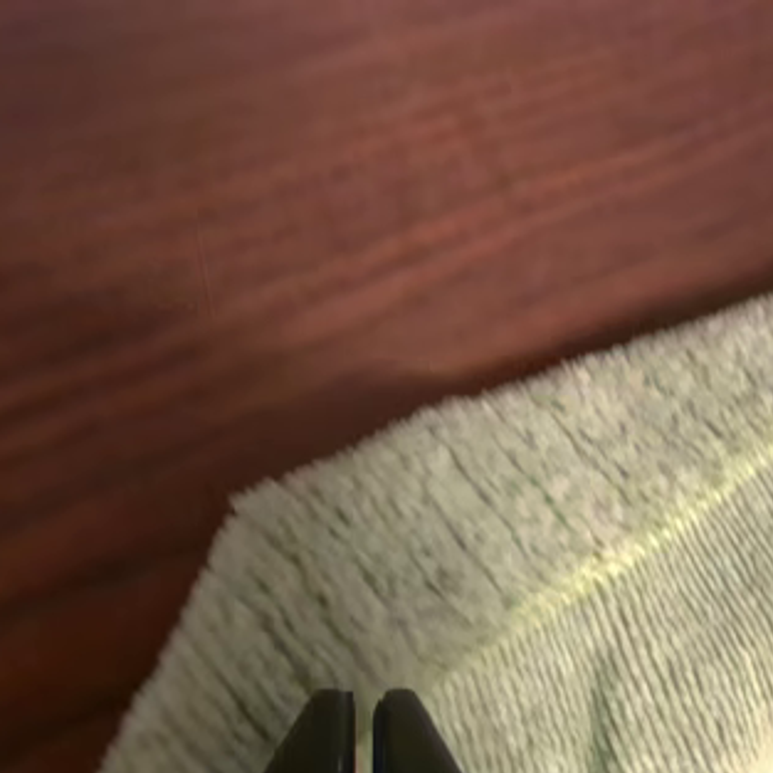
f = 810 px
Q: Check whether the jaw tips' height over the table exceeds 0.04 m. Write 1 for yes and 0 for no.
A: 0
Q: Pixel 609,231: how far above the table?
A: 0.000 m
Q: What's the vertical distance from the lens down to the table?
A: 0.122 m
